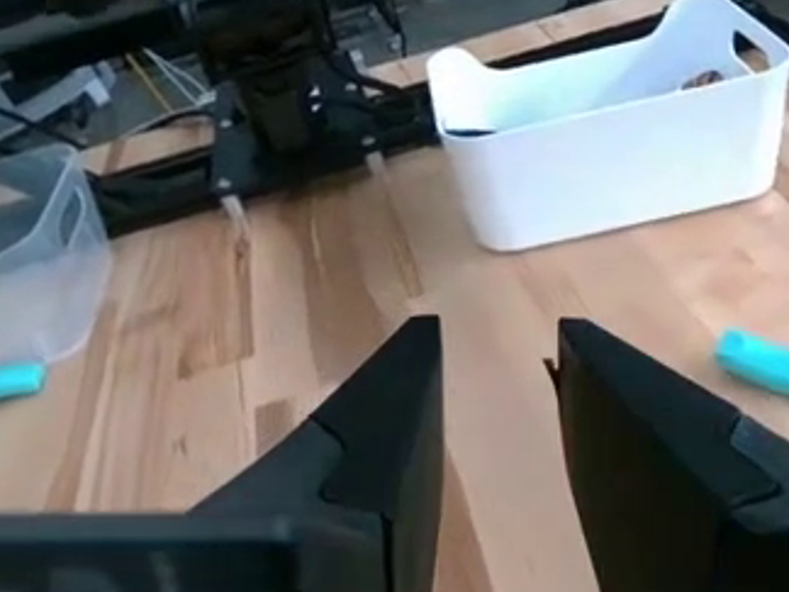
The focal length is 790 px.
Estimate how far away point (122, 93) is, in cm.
200.3
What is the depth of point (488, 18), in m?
3.150
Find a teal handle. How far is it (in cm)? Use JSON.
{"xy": [756, 359], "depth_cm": 33.9}
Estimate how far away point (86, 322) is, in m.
0.481
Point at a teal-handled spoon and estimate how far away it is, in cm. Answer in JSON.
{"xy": [10, 381], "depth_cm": 43.8}
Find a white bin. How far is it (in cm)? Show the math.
Location: (595, 149)
Opposite edges: (452, 158), (788, 79)
Span in pixels = sqrt((788 - 452)^2 + (158 - 79)^2) = 345 px
Actual span: about 18.2 cm
Depth = focal length * actual span / span in pixels = 790 * 18.2 / 345 = 41.7 cm
